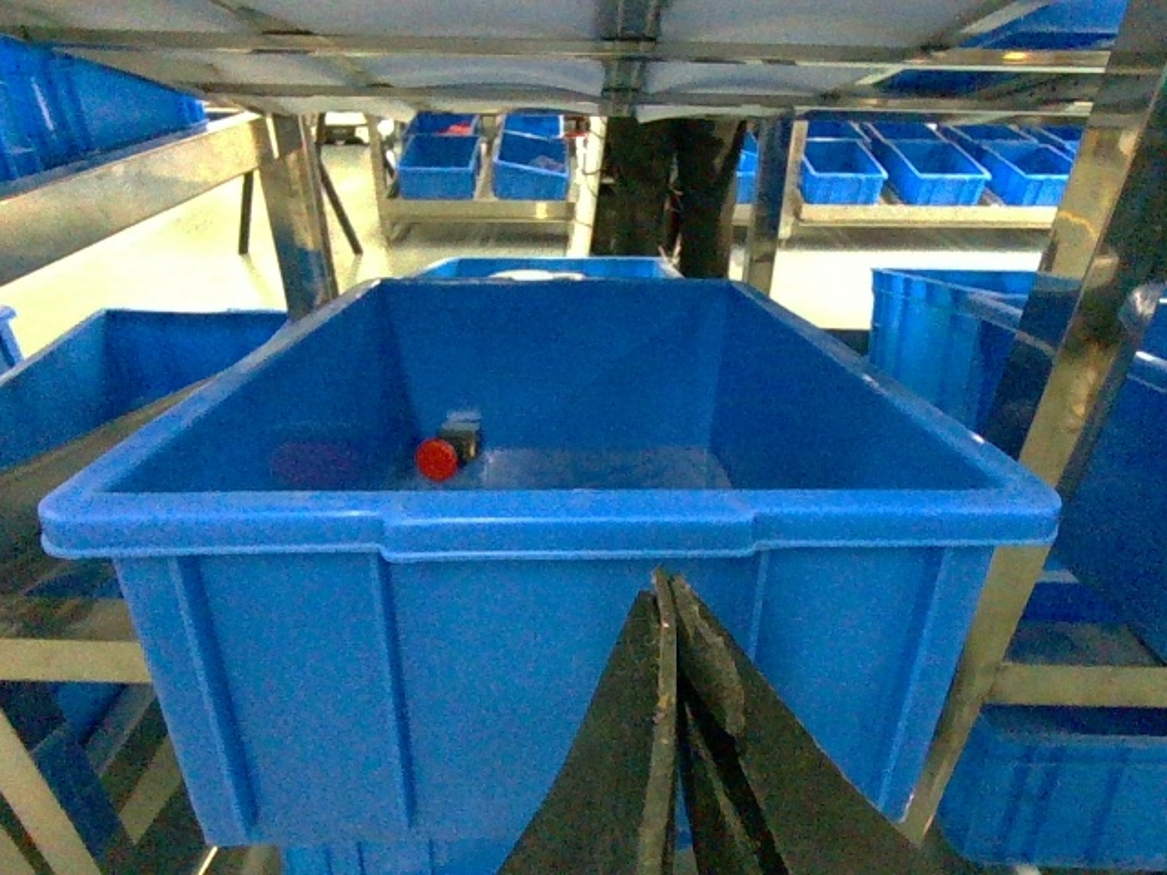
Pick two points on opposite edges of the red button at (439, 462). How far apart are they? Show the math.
Physical size ≈ 4.3 cm
Opposite edges: (420, 443), (453, 477)
Size in the image = √((453 − 420)² + (477 − 443)²) = 47 px
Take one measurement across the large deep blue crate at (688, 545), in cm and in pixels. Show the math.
Physical size ≈ 32.8 cm
Opposite edges: (128, 603), (1059, 507)
Size in the image = √((1059 − 128)² + (603 − 507)²) = 936 px
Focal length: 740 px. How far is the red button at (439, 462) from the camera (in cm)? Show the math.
Depth = focal length × physical size / size in the image = 740 × 4.3 / 47 = 67.7 cm
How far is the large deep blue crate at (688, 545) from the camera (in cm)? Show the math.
Depth = focal length × physical size / size in the image = 740 × 32.8 / 936 = 25.9 cm
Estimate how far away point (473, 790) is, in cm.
30.7
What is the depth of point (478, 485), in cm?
66.3
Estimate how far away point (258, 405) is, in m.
0.387
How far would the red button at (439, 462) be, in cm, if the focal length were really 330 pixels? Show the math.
Depth = focal length × physical size / size in the image = 330 × 4.3 / 47 = 30.2 cm
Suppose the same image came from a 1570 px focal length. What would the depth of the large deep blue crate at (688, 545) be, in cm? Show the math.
Depth = focal length × physical size / size in the image = 1570 × 32.8 / 936 = 55.0 cm
